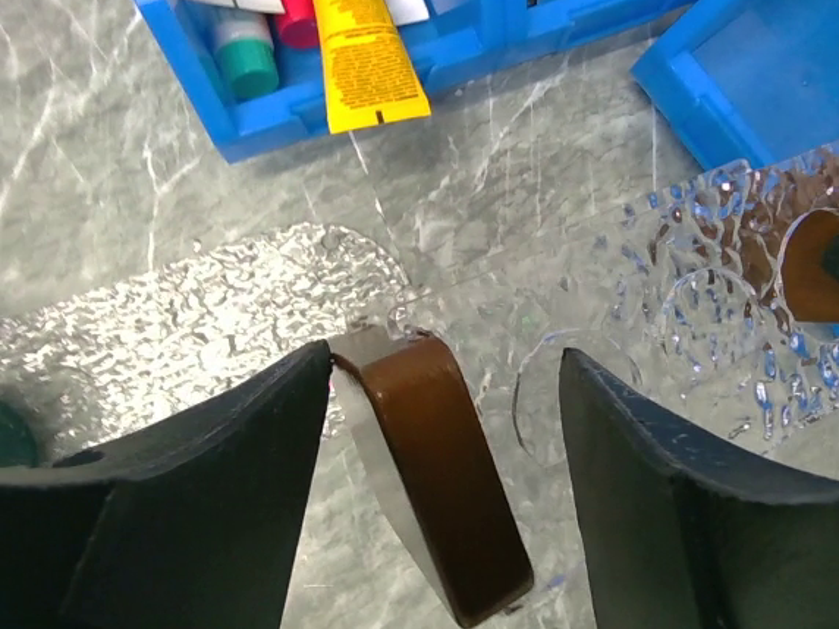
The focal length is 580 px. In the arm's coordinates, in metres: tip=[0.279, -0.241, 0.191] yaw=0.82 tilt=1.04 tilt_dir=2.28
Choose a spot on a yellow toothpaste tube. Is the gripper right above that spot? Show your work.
Yellow toothpaste tube: at (370, 79)
Spot straight below the gripper: (444, 357)
Error right in the picture ≈ -0.023 m
Error up in the picture ≈ 0.129 m
Picture right, in the arm's axes = (cos(yaw), sin(yaw)) = (cos(0.82), sin(0.82)) = (0.682, 0.731)
Picture up, in the arm's axes = (-sin(yaw), cos(yaw)) = (-0.731, 0.682)
Move = error right * picture right + error up * picture up = -0.023 * (0.682, 0.731) + 0.129 * (-0.731, 0.682) = (-0.110, 0.071) m
Target = tip + move = (0.279, -0.241) + (-0.110, 0.071) = (0.169, -0.170) m
Length of the move = sqrt((-0.110)^2 + 0.071^2) = 0.131 m
Lined up (within 0.02 m)? 0.131 >= 0.02, so no
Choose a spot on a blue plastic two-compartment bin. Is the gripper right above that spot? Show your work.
Blue plastic two-compartment bin: at (810, 47)
Spot straight below the gripper: (444, 357)
Error right in the picture ≈ 0.268 m
Error up in the picture ≈ 0.219 m
Picture right, in the arm's axes = (cos(yaw), sin(yaw)) = (cos(0.82), sin(0.82)) = (0.682, 0.731)
Picture up, in the arm's axes = (-sin(yaw), cos(yaw)) = (-0.731, 0.682)
Move = error right * picture right + error up * picture up = 0.268 * (0.682, 0.731) + 0.219 * (-0.731, 0.682) = (0.023, 0.345) m
Target = tip + move = (0.279, -0.241) + (0.023, 0.345) = (0.302, 0.104) m
Length of the move = sqrt(0.023^2 + 0.345^2) = 0.346 m
Lined up (within 0.02 m)? 0.346 >= 0.02, so no
